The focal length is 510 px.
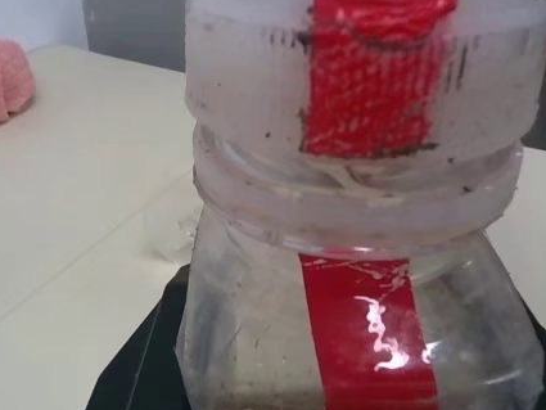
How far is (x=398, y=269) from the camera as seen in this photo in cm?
6.0

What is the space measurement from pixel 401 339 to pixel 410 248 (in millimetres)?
11

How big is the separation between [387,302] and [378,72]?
0.026 meters

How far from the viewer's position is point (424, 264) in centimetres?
6.1

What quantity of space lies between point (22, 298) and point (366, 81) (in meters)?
0.341

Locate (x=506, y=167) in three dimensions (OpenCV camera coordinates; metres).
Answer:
(0.028, -0.004, 0.060)

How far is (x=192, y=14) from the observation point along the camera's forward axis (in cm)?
6.2

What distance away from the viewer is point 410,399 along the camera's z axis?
0.055 meters

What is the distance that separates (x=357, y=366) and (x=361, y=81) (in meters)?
0.032

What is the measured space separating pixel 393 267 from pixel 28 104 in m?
0.648

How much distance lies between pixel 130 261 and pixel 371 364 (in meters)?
0.342

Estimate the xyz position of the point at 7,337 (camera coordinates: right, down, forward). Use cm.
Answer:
(-16.3, 8.1, 31.0)

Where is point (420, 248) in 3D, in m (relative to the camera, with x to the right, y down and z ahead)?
(0.018, 0.005, 0.060)

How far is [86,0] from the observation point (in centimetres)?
85.1

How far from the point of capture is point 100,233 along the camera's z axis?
0.403 meters

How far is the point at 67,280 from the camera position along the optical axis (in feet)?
1.168

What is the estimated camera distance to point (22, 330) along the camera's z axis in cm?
31.5

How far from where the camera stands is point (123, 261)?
0.376 meters
